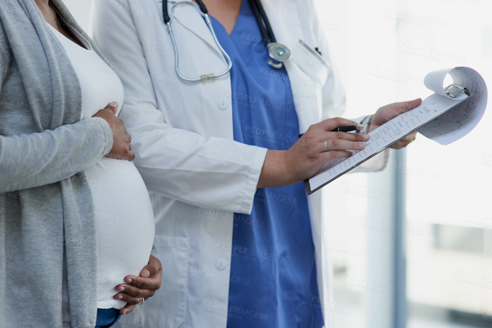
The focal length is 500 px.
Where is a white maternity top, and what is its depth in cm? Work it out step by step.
Position in the image: (111, 186)
Endpoints: (72, 28), (125, 304)
Span in pixels = √((125 - 72)² + (304 - 28)²) = 281 px
True span ≈ 40.6 cm
Distance from the camera = focal length · true span / span in pixels = 500 · 40.6 / 281 = 72.2 cm
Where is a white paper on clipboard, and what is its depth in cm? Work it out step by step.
Position in the image: (422, 120)
Endpoints: (306, 186), (484, 84)
Span in pixels = √((484 - 306)² + (186 - 84)²) = 205 px
True span ≈ 32.5 cm
Distance from the camera = focal length · true span / span in pixels = 500 · 32.5 / 205 = 79.3 cm
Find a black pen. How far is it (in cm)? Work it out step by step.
Position in the image: (344, 129)
Endpoints: (299, 135), (363, 126)
Span in pixels = √((363 - 299)² + (135 - 126)²) = 65 px
True span ≈ 10.6 cm
Distance from the camera = focal length · true span / span in pixels = 500 · 10.6 / 65 = 81.5 cm
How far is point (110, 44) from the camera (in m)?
0.889
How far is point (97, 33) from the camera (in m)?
0.897
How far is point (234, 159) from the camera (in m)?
0.841
